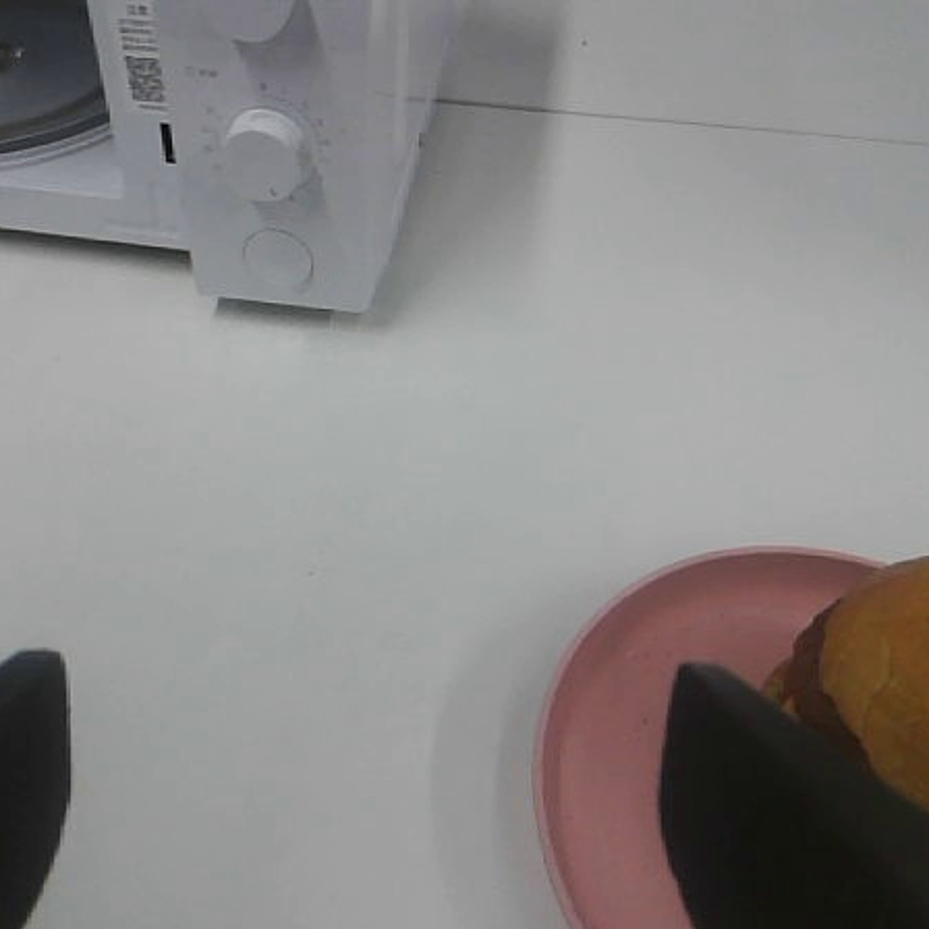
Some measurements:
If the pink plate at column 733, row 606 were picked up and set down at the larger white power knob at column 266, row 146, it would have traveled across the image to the left.
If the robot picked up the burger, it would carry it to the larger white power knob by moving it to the left in the frame.
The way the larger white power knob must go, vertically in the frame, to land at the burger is down.
